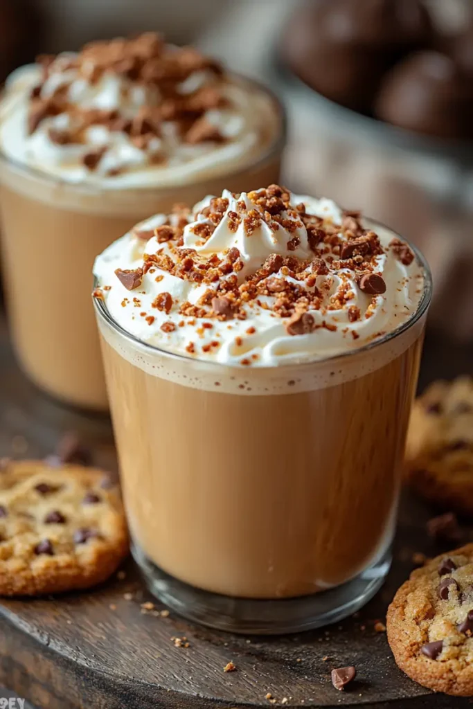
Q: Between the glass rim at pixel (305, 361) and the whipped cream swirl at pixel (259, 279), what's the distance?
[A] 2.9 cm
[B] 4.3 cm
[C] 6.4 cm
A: [A]
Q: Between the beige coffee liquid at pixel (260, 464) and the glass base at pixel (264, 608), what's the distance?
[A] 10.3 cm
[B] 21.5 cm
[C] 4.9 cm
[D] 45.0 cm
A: [C]
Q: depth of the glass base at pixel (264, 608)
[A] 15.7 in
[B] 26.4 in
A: [A]
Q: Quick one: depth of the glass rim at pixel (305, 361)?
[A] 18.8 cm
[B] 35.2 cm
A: [B]
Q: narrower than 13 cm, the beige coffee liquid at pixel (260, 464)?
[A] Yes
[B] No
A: [A]
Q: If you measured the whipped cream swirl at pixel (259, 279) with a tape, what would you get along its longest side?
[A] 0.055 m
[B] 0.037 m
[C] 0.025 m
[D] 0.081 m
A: [D]
